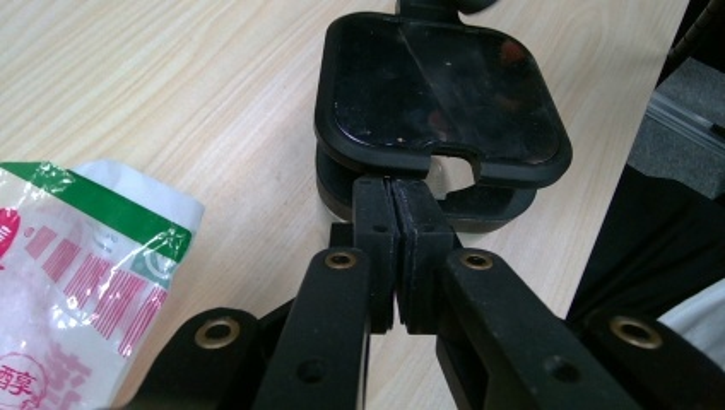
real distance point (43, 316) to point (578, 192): 26.1 cm
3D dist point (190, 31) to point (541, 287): 26.0 cm
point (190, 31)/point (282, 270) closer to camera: point (282, 270)
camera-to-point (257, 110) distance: 21.8 cm
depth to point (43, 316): 12.5 cm
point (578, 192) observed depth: 22.2 cm
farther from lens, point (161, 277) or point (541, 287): point (541, 287)
